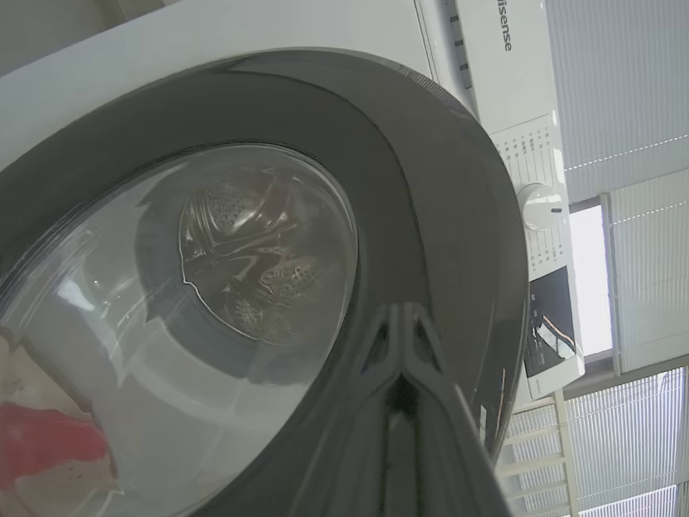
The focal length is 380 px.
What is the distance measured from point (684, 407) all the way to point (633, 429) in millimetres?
248

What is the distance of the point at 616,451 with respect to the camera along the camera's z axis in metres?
1.640

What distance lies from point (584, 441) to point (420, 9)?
77.76 inches

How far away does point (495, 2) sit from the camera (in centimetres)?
35.4

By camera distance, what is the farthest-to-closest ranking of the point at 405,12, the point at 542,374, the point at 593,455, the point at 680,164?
the point at 593,455
the point at 680,164
the point at 542,374
the point at 405,12

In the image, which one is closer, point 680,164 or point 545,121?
point 545,121

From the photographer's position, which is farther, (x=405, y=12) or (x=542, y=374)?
(x=542, y=374)

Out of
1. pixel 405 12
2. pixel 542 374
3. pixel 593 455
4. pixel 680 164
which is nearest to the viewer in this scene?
pixel 405 12

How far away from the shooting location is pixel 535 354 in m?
0.499

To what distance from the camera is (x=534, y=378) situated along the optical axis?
0.517m

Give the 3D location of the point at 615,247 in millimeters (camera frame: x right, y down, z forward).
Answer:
(1021, -38, 1317)

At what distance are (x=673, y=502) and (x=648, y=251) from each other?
1457mm

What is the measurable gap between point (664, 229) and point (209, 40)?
159.8 cm

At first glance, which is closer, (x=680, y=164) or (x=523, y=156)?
(x=523, y=156)

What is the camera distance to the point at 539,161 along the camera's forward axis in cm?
40.4

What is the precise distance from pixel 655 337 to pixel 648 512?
1.087 m

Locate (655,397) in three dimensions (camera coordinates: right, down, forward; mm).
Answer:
(1376, 624, 1519)

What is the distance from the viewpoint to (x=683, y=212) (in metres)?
1.233

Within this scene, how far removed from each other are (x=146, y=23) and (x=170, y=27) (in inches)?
0.92

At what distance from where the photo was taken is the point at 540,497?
1.648 meters

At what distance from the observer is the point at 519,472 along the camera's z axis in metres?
1.593

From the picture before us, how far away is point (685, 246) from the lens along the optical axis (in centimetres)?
127.6

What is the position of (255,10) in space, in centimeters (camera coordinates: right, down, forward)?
(-8.3, -23.1, 36.1)
